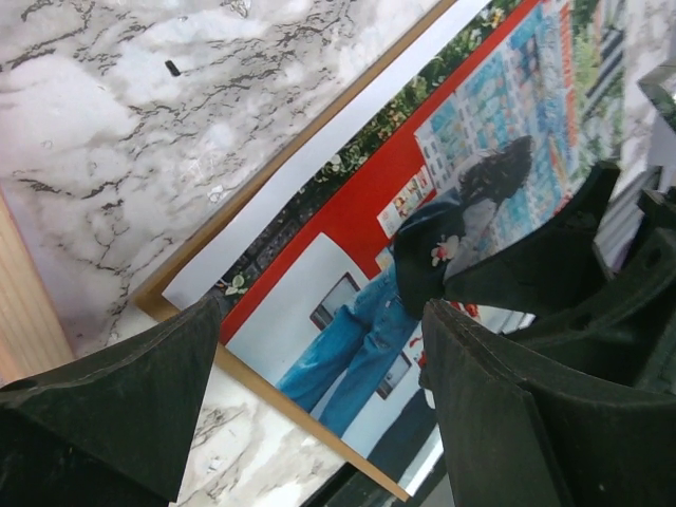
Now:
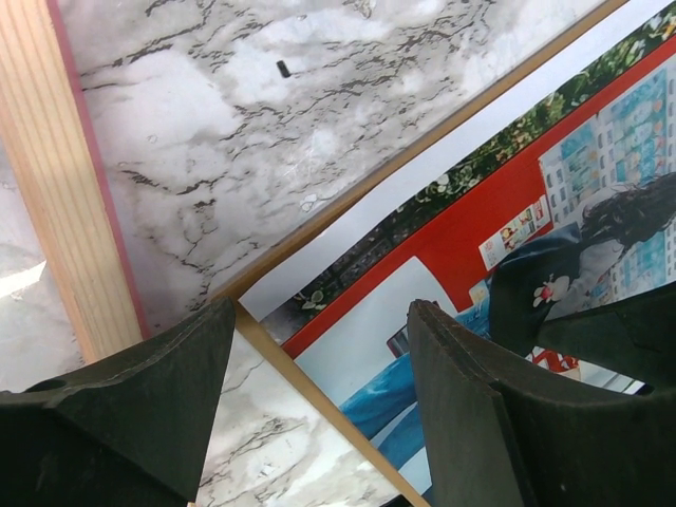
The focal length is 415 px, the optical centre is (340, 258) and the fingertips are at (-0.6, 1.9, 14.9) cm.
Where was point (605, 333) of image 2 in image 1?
[496, 278]
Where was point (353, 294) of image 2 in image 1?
[272, 275]
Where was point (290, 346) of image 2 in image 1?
[220, 334]
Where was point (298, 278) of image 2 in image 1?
[216, 266]
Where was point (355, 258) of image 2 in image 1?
[268, 240]
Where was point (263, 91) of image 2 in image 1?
[156, 90]
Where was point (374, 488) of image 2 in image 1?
[321, 461]
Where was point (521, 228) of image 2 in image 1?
[410, 197]
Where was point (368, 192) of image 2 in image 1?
[269, 178]
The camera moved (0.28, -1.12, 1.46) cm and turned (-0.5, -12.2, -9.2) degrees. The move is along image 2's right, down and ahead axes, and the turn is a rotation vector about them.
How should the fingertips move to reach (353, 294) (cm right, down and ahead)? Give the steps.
Same point in image 1: (272, 275)
Lens distortion: small
Without the rotation = (272, 275) rotated by (0.5, 12.2, 9.2) degrees = (359, 267)
Disparity in y = 267 - 294 = -27 px
Pixels from centre = 267 - 258 = 9 px
Depth = (focal length * move down - pixels from centre * move ahead) / disparity = (415 * (-1.12) - 9 * 1.46) / (-27) = (-464.8 - 13.14) / (-27) = -477.94 / (-27) = 17.7 cm
Right of the camera = (x - centre x) * depth / focal length = (353 - 340) * 17.7 / 415 = 0.6 cm
Down from the camera = (y - centre y) * depth / focal length = (294 - 258) * 17.7 / 415 = 1.5 cm
From the fingertips = (right, down, depth) - fingertips = (0.6, 1.5, 17.7) - (-0.6, 1.9, 14.9) = (1.2, -0.4, 2.8) cm
Between the fingers? no
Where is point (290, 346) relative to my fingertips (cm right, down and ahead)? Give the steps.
Same point in image 1: (220, 334)
Lens distortion: small
Without the rotation = (220, 334) rotated by (0.5, 12.2, 9.2) degrees = (302, 315)
Disparity in y = 315 - 346 = -31 px
Pixels from centre = 315 - 258 = 57 px
Depth = (focal length * move down - pixels from centre * move ahead) / disparity = (415 * (-1.12) - 57 * 1.46) / (-31) = (-464.8 - 83.22) / (-31) = -548.02 / (-31) = 17.7 cm
Right of the camera = (x - centre x) * depth / focal length = (290 - 340) * 17.7 / 415 = -2.1 cm
Down from the camera = (y - centre y) * depth / focal length = (346 - 258) * 17.7 / 415 = 3.8 cm
From the fingertips = (right, down, depth) - fingertips = (-2.1, 3.8, 17.7) - (-0.6, 1.9, 14.9) = (-1.5, 1.9, 2.8) cm
Between the fingers? no
